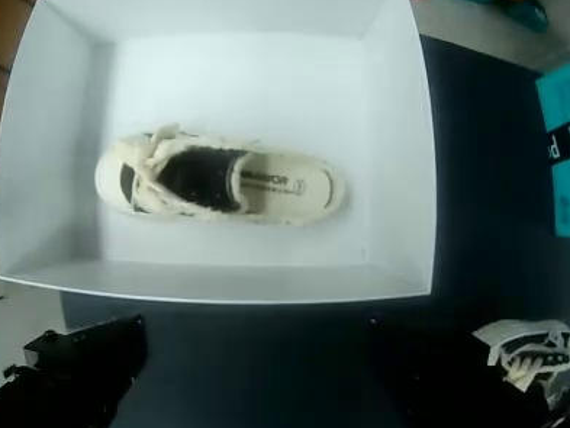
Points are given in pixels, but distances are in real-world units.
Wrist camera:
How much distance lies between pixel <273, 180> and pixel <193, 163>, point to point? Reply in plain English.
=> As the crow flies, pixel <273, 180> to pixel <193, 163> is 3.4 in.
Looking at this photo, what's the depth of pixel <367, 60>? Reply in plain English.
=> Pixel <367, 60> lies at roughly 13.4 in from the camera.
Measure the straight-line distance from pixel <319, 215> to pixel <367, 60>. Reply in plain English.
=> From pixel <319, 215> to pixel <367, 60> it is 8.1 in.
